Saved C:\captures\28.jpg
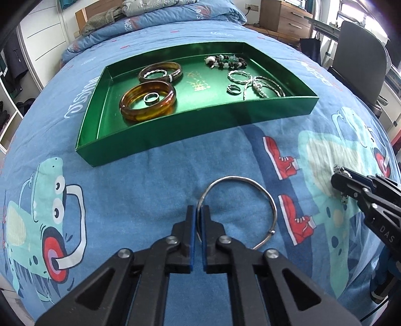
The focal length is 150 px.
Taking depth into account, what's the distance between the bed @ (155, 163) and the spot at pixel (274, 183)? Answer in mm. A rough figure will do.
114
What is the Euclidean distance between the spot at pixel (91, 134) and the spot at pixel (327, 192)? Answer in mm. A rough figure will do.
279
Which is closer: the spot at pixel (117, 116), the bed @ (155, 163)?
bed @ (155, 163)
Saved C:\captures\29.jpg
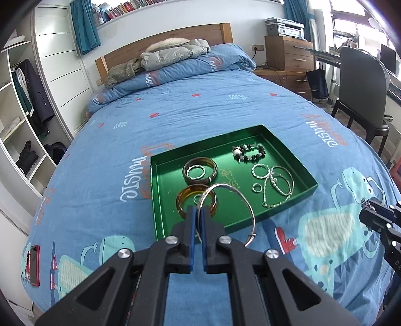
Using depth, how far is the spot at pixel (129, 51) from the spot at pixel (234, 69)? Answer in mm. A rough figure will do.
1172
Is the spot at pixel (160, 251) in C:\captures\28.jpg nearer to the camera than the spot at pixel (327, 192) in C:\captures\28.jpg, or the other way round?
spot at pixel (160, 251) in C:\captures\28.jpg
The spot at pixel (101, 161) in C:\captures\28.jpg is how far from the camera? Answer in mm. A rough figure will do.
139
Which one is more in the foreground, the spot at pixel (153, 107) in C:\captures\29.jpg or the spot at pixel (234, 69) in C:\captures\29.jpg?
spot at pixel (153, 107) in C:\captures\29.jpg
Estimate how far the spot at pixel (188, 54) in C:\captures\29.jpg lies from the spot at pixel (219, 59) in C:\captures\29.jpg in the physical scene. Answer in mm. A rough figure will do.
271
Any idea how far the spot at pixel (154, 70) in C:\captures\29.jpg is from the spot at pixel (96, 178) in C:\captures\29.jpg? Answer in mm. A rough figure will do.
1072
